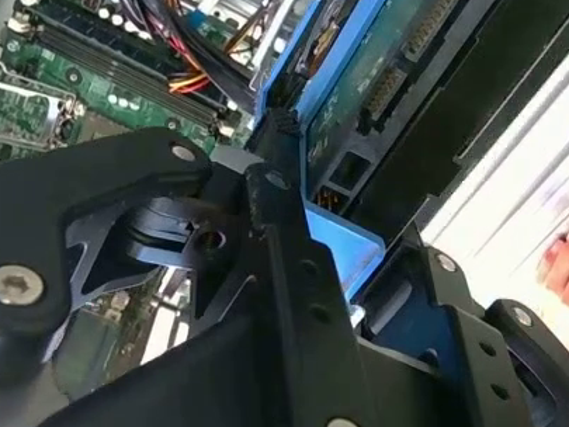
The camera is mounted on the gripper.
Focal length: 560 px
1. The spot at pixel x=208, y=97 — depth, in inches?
Around 14.9 in.
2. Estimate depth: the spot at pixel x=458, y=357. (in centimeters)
Around 8.8 cm.
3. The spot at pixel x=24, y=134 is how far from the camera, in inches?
Around 16.4 in.
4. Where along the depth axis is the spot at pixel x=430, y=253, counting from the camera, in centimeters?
Around 12.5 cm.
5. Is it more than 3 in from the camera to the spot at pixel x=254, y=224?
Yes.
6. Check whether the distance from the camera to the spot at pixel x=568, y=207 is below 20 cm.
No.
